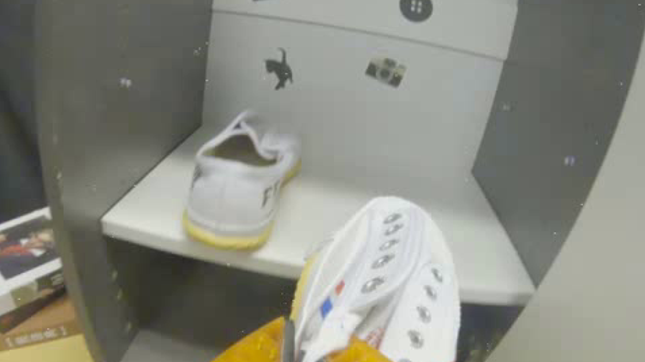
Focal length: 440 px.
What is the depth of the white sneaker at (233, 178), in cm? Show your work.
Physical span ≈ 6.4 cm
Edge pixels: (197, 163), (277, 198)
Apparent span = √((277 - 197)² + (198 - 163)²) = 87 px
Distance = focal length · physical span / apparent span = 440 · 6.4 / 87 = 32.4 cm
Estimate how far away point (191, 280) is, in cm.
53.2
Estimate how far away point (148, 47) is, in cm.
36.4
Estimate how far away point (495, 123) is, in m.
0.472
